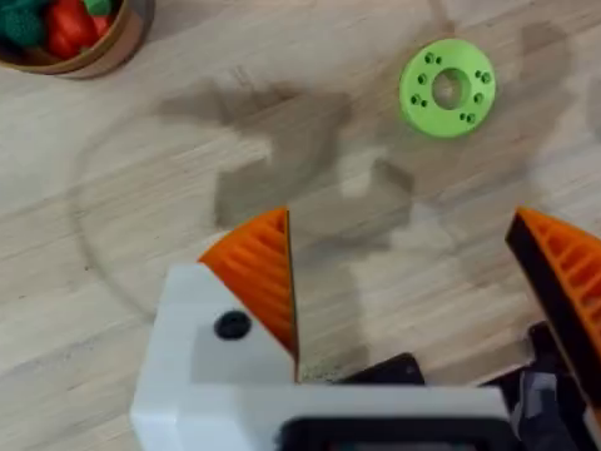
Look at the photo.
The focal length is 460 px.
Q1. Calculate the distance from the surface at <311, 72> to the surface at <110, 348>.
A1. 330 mm

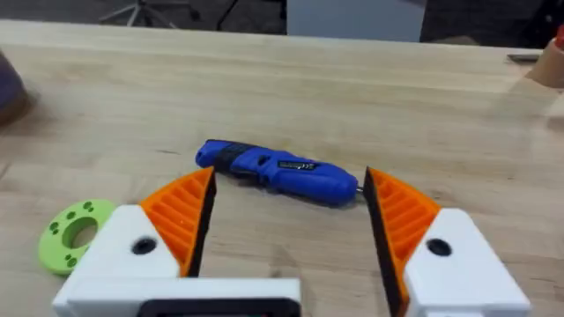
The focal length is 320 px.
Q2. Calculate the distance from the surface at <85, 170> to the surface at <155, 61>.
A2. 180 mm

